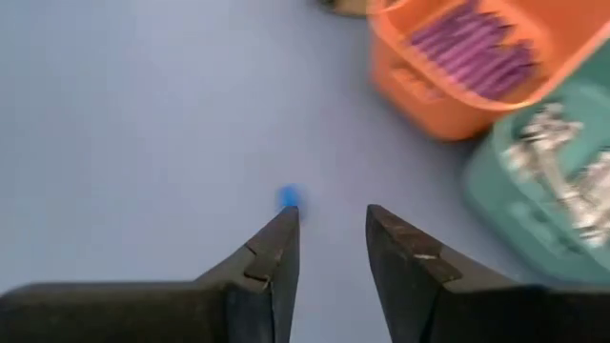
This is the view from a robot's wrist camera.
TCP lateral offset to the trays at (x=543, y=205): 3.7 inches right.
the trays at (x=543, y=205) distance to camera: 5.3 inches.
